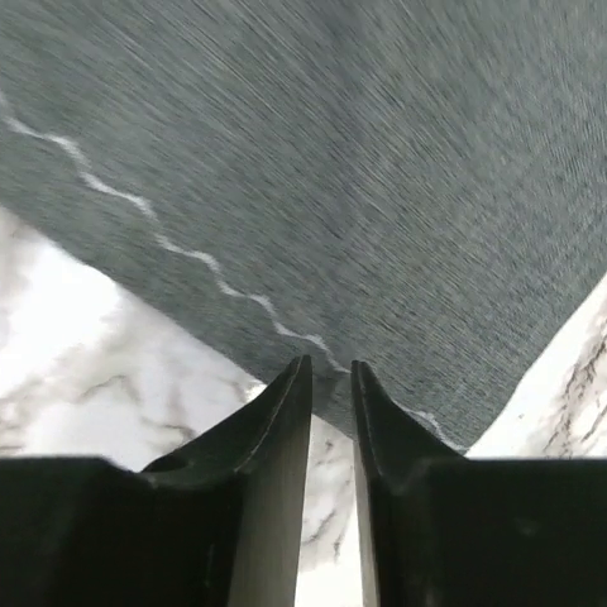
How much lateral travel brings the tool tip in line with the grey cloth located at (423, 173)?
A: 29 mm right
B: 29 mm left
A
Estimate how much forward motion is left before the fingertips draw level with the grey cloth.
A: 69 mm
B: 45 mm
B
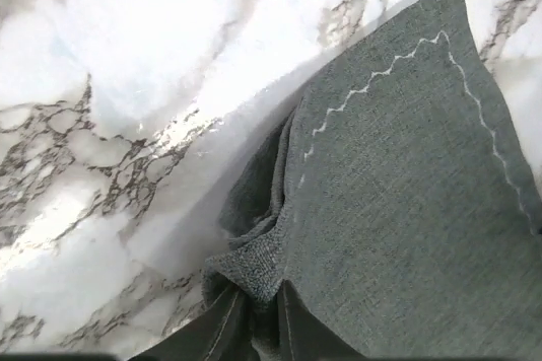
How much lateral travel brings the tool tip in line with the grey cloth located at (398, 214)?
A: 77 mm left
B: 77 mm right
B
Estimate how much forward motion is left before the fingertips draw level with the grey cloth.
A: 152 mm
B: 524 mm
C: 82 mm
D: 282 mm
C
